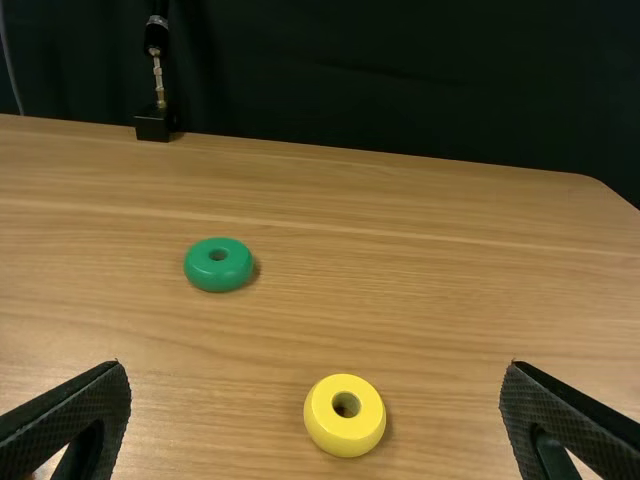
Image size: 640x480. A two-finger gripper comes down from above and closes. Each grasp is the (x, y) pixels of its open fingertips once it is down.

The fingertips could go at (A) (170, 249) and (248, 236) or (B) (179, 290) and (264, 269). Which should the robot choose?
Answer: B

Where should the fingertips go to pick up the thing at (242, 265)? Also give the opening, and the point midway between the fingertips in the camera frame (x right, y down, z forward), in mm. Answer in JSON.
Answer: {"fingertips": [[172, 273], [265, 267]], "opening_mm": 79, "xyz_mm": [-81, 25, 336]}

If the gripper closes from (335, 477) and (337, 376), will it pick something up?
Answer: Yes

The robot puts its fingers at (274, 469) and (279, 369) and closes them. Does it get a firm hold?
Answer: No

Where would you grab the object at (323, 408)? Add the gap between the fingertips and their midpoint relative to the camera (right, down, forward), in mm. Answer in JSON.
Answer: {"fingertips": [[288, 403], [399, 441]], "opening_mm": 70, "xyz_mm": [17, 110, 234]}

